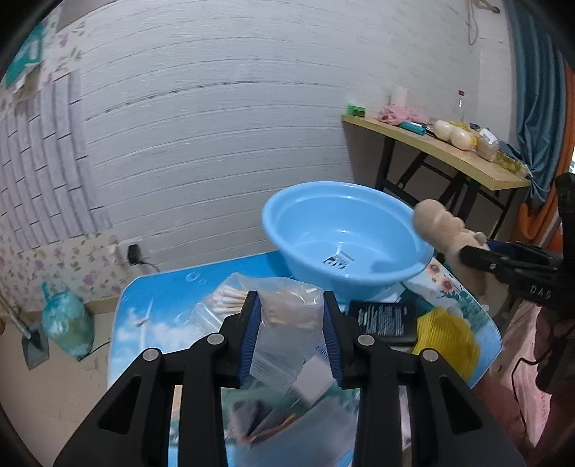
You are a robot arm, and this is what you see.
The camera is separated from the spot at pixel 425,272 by 35 cm.
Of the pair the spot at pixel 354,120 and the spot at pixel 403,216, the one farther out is the spot at pixel 354,120.
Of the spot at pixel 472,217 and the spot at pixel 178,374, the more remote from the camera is the spot at pixel 472,217.
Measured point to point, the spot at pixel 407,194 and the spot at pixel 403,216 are 45 cm apart.
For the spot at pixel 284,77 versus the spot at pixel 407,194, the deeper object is the spot at pixel 407,194.
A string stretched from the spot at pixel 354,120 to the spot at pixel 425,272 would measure 57 cm.
